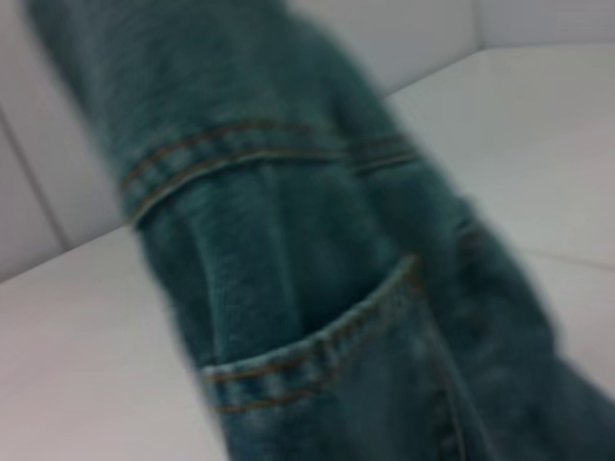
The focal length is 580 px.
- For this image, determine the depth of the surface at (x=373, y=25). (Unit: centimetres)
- 86.0 cm.
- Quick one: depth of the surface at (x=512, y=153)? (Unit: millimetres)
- 588 mm.
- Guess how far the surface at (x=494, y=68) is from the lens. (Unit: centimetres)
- 90.9 cm.
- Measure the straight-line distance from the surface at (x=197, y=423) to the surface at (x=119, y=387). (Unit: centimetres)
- 8.2 cm.
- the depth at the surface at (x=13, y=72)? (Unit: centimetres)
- 58.2 cm.
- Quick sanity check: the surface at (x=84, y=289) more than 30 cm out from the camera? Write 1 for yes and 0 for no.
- 1
